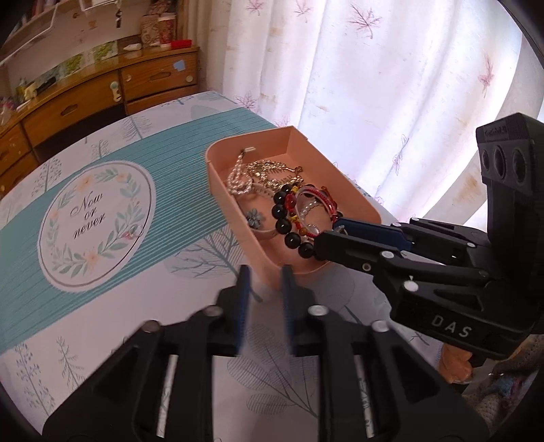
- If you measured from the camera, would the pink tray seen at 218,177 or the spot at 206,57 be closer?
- The pink tray seen at 218,177
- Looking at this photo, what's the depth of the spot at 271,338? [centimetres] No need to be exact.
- 15 centimetres
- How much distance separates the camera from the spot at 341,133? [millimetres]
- 377 millimetres
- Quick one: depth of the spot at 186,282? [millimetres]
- 172 millimetres
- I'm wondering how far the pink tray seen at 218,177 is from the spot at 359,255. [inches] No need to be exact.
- 6 inches
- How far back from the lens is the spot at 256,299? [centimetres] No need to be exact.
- 17 centimetres
